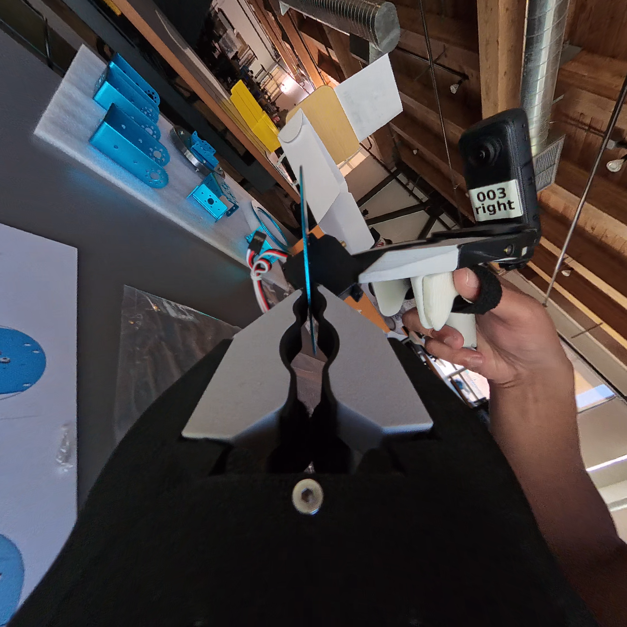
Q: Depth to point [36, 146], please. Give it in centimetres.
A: 19.3 centimetres, roughly.
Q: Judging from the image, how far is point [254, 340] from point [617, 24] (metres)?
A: They're about 4.001 metres apart.
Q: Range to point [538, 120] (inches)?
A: It's roughly 101.5 inches from the lens.
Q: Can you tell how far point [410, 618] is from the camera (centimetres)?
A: Depth: 3.7 centimetres.
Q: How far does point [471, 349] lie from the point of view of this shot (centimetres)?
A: I'd say 23.0 centimetres.
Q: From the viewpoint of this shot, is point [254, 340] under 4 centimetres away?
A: no
